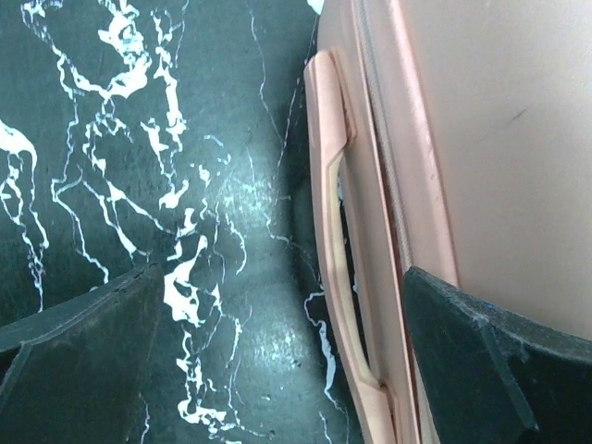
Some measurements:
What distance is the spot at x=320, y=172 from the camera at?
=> The z-distance from the camera to the spot at x=320, y=172 is 19.8 centimetres.
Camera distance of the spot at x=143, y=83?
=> Relative to the camera, the spot at x=143, y=83 sits at a depth of 25.3 centimetres.
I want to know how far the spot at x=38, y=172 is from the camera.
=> The camera is separated from the spot at x=38, y=172 by 24.0 centimetres.
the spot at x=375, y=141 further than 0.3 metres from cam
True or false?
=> False.
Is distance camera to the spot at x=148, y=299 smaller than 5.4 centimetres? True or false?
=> False.
